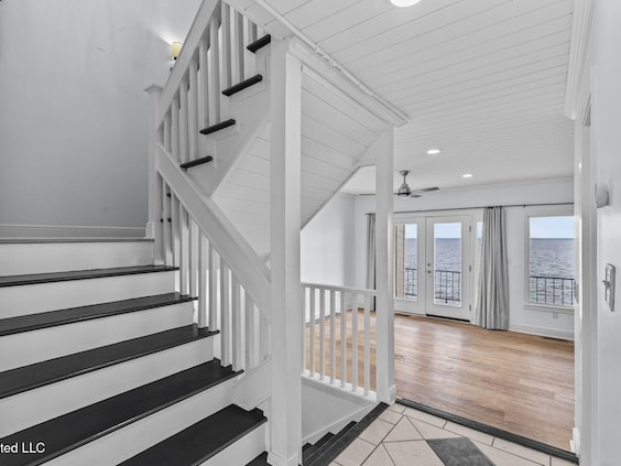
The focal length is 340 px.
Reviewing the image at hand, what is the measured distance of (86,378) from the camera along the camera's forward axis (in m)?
1.41

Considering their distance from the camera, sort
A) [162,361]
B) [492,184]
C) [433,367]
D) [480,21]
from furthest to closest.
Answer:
[492,184] > [433,367] > [162,361] > [480,21]

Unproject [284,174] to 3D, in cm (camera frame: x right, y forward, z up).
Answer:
(-13, 162, 28)

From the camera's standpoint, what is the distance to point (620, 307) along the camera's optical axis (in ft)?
2.57

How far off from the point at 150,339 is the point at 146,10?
3264 mm

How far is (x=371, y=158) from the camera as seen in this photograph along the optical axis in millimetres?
2654

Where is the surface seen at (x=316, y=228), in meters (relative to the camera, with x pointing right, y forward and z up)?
(0.11, 6.35, 0.08)

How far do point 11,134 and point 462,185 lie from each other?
602 cm

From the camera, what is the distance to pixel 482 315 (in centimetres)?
582

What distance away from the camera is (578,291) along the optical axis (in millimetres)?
2062

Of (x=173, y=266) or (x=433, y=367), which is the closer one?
(x=173, y=266)

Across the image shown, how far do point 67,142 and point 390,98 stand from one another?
262 cm

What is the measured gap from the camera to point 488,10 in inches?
53.6

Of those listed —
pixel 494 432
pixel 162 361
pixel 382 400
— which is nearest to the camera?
pixel 162 361

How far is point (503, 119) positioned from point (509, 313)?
13.9 ft

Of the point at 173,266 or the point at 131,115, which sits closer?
the point at 173,266

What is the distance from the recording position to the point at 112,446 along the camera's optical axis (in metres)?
1.30

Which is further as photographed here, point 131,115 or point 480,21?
point 131,115

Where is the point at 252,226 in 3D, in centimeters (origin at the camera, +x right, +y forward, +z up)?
(-48, 280, 6)

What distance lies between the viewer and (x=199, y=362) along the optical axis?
1895 mm

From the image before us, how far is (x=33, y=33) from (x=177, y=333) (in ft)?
8.79

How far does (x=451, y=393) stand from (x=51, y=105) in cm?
437

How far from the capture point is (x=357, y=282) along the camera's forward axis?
7363mm
